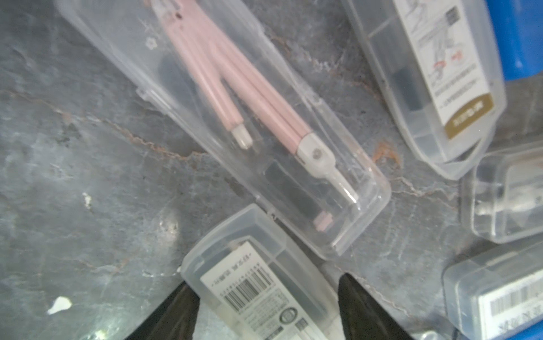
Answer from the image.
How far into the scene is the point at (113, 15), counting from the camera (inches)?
2.9
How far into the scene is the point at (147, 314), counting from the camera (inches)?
3.8
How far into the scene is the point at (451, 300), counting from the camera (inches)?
4.6
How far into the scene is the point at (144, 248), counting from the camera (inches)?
3.5
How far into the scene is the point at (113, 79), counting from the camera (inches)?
3.0
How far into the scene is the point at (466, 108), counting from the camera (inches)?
3.2
